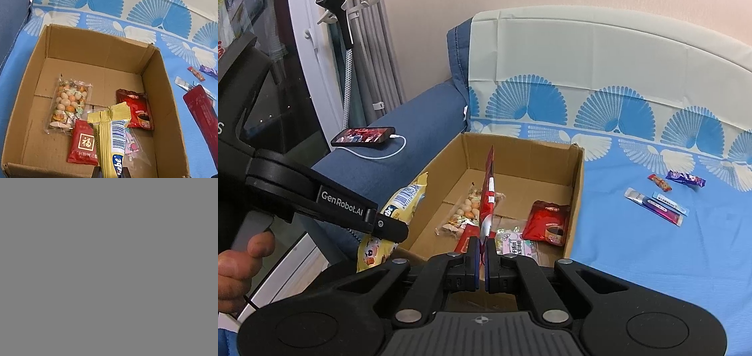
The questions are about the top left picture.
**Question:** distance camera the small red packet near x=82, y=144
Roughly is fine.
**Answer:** 35 centimeters.

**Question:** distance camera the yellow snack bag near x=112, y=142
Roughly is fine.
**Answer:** 14 centimeters.

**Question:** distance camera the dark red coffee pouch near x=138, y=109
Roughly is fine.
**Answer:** 45 centimeters.

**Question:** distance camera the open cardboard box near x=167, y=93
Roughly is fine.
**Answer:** 41 centimeters.

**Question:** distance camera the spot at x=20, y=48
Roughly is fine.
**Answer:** 55 centimeters.

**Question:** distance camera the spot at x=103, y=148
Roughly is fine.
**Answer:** 14 centimeters.

